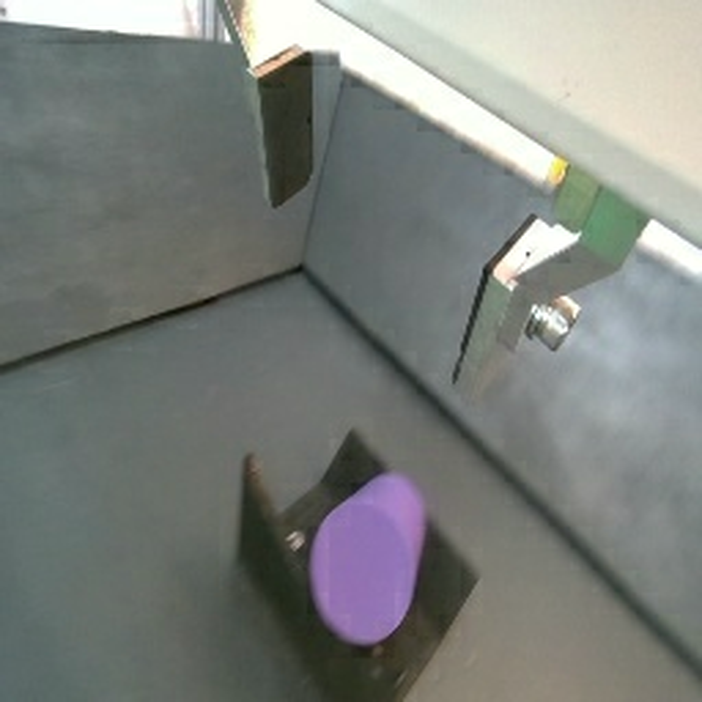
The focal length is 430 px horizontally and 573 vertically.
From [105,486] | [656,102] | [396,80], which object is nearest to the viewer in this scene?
[656,102]

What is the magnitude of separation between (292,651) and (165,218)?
322 mm

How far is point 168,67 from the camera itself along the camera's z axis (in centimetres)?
43.4

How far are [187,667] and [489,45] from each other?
268 mm

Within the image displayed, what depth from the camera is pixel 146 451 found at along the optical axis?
1.066ft

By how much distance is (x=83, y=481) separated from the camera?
298 mm

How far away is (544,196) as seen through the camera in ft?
1.455

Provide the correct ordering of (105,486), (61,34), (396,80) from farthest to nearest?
(396,80)
(61,34)
(105,486)

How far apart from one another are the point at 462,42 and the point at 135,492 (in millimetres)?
306

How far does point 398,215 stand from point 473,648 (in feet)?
1.121

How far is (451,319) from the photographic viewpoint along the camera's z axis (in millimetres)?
440

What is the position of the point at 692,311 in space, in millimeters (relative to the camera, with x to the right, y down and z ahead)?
(302, -28, 368)

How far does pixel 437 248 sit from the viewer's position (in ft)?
1.534

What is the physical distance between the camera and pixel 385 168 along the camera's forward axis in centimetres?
52.0

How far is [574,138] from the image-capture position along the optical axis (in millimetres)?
64

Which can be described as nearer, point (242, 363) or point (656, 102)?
point (656, 102)

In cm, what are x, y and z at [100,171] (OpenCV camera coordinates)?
(-22.2, -12.5, 38.9)

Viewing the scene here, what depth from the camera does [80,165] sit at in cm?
37.9

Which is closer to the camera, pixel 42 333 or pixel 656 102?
pixel 656 102

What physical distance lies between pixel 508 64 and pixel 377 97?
0.536 meters

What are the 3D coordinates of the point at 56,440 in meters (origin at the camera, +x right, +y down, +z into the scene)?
(-0.211, 0.048, 0.313)

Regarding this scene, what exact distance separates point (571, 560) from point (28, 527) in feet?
1.302

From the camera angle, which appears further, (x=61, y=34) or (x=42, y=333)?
(x=61, y=34)
